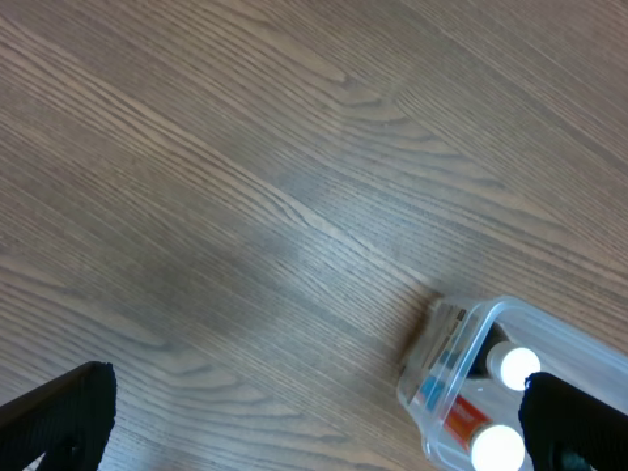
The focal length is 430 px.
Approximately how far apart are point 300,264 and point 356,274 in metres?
0.052

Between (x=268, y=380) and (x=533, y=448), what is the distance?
308mm

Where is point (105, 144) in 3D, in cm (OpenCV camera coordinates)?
(-17.3, -7.5, 35.2)

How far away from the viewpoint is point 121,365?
354mm

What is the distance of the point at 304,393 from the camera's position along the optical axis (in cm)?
37.9

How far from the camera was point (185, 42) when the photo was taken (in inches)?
14.27

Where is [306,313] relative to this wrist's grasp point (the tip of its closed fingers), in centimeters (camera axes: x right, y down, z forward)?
(-0.6, 3.5, 28.4)

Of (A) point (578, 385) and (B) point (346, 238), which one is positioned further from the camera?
(A) point (578, 385)

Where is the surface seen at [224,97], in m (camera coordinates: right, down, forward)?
(-0.077, -0.119, 0.368)

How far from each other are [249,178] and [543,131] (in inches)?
11.53

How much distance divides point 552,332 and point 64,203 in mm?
464

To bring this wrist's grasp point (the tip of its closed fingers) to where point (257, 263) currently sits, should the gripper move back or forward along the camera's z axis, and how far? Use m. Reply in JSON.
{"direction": "forward", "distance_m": 0.277}

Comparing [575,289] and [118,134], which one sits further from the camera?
[575,289]

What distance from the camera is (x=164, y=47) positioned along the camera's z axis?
0.360m

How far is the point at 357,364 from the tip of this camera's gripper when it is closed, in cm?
30.6

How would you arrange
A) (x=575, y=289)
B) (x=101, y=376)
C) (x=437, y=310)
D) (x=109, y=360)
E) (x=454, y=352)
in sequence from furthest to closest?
(x=575, y=289), (x=437, y=310), (x=109, y=360), (x=454, y=352), (x=101, y=376)

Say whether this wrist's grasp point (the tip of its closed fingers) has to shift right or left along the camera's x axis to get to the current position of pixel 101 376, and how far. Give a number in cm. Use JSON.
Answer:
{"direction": "left", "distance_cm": 4.5}

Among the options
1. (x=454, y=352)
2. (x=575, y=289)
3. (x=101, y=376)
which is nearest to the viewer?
(x=101, y=376)

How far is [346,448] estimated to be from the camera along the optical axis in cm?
38.5

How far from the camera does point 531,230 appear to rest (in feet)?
1.364

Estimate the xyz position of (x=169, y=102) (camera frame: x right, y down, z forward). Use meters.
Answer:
(-0.123, -0.113, 0.360)

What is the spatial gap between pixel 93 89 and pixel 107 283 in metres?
0.161

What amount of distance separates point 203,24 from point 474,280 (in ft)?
1.109

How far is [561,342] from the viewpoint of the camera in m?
0.421

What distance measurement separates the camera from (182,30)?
362 mm

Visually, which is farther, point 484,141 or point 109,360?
point 484,141

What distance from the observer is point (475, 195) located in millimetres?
406
